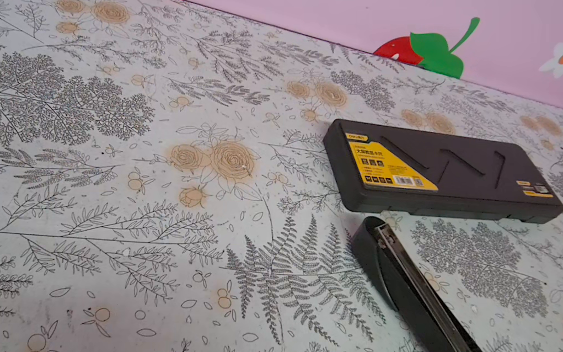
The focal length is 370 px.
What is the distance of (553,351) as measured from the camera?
13.00 inches

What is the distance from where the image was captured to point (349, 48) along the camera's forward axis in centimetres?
53.5

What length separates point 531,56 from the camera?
0.62 metres

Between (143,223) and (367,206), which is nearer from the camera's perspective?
(143,223)

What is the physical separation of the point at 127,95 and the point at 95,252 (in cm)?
15.3

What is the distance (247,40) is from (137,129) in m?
0.20

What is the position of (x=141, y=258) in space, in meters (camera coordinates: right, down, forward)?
(-0.097, 0.053, 0.243)

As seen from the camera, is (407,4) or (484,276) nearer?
(484,276)

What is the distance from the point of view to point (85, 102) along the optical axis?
30.7 cm

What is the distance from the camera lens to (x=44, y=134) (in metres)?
0.27

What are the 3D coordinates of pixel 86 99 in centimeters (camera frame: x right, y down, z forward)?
(-17.3, -6.3, 30.9)

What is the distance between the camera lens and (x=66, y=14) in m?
0.37

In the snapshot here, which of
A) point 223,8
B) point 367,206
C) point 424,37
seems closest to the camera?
point 367,206

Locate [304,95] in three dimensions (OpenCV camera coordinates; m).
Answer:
(0.021, -0.084, 0.427)

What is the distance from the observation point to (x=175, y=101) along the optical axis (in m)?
0.35

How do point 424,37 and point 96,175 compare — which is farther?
point 424,37

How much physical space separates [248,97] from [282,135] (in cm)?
5.6

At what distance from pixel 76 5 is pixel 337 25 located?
1.124 ft

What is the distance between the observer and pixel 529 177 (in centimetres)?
43.2

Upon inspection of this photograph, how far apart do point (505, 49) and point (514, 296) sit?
394 millimetres

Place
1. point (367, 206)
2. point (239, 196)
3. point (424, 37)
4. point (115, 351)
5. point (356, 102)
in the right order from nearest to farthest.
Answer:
point (115, 351)
point (239, 196)
point (367, 206)
point (356, 102)
point (424, 37)

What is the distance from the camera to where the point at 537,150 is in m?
0.54

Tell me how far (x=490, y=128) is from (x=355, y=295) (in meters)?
0.35
